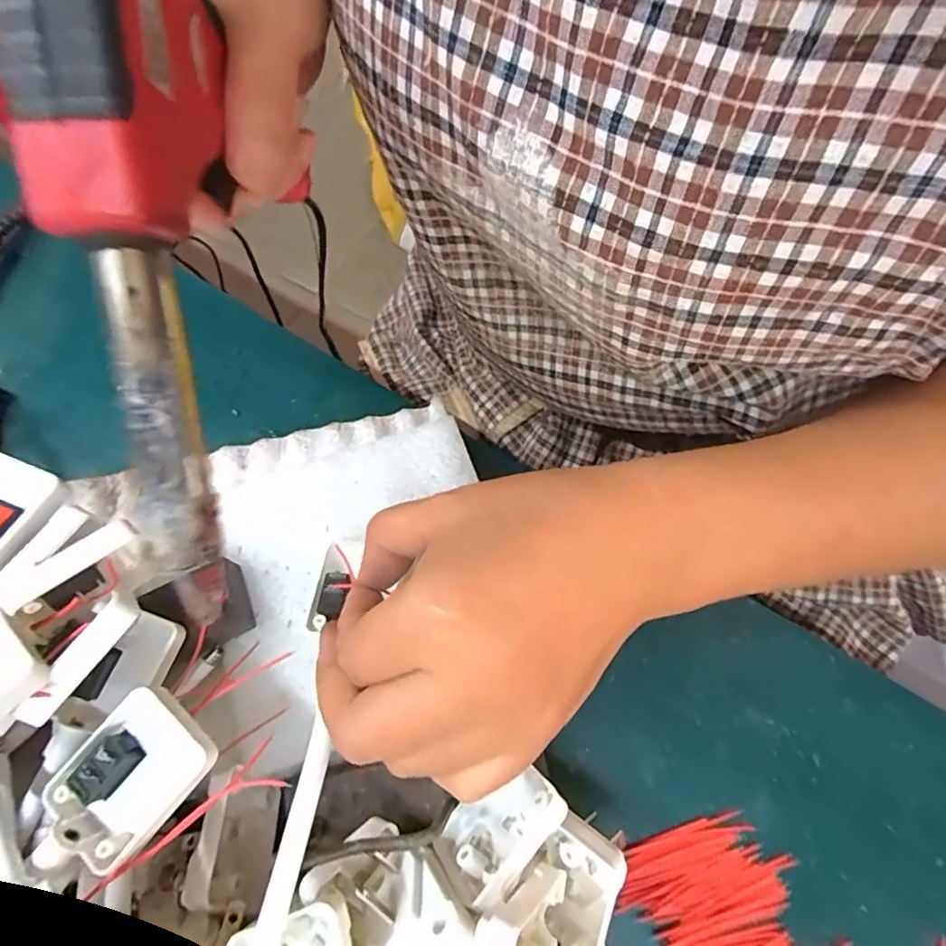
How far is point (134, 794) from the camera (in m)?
0.18
